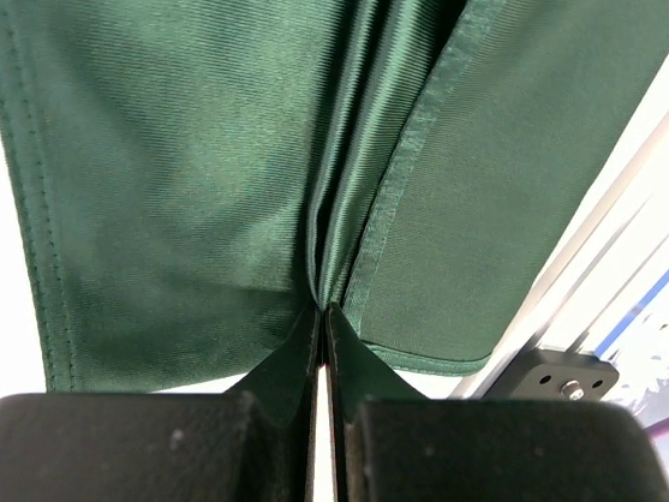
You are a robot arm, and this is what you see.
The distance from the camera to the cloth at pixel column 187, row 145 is 11 cm.
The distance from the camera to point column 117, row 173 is 11 cm.
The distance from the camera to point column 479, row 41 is 12 cm.
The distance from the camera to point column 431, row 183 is 13 cm.
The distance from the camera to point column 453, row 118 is 13 cm.
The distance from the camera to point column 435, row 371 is 17 cm.
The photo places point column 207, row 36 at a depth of 10 cm.
